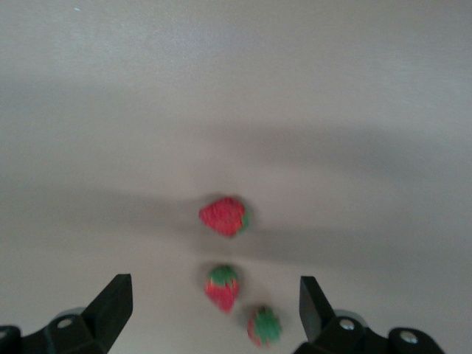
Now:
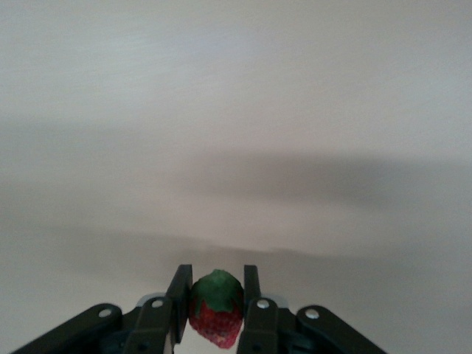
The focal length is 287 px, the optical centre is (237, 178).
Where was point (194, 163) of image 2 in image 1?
[0, 202]
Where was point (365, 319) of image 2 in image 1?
[143, 311]
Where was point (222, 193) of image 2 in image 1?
[25, 223]
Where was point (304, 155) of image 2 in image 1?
[78, 199]
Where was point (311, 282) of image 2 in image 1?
[100, 285]
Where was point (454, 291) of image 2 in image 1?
[199, 293]
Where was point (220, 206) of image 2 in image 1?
[25, 231]
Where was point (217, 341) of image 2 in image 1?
moved
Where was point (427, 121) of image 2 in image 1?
[158, 178]
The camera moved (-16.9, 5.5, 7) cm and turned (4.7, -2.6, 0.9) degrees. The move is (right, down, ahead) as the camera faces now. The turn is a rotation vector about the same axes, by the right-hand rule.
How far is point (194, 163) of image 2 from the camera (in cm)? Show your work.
In image 1: (0, 202)
Lens distortion: small
Corrected for the turn = (0, 202) rotated by (-4.7, 2.6, -0.9) degrees = (19, 228)
Shift in x = 19 - 194 = -175 px
Pixels from centre = 19 - 237 = -218 px
Depth = (focal length * move right - pixels from centre * move ahead) / shift = (287 * (-16.9) - (-218) * 7) / (-175) = (-4850.3 - (-1526)) / (-175) = -3324.3 / (-175) = 19.0 cm
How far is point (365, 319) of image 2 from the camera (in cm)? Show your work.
In image 1: (143, 311)
Lens distortion: small
Corrected for the turn = (143, 311) rotated by (-4.7, 2.6, -0.9) degrees = (156, 340)
Shift in x = 156 - 365 = -209 px
Pixels from centre = 156 - 237 = -81 px
Depth = (focal length * move right - pixels from centre * move ahead) / shift = (287 * (-16.9) - (-81) * 7) / (-209) = (-4850.3 - (-567)) / (-209) = -4283.3 / (-209) = 20.5 cm
